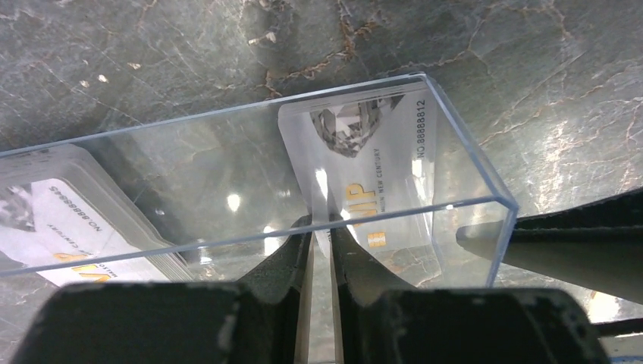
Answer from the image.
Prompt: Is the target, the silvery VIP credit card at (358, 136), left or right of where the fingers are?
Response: right

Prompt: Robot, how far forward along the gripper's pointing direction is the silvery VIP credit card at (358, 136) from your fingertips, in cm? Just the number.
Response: 1.0

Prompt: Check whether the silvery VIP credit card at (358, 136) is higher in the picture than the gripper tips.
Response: yes

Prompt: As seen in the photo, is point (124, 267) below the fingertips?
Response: yes

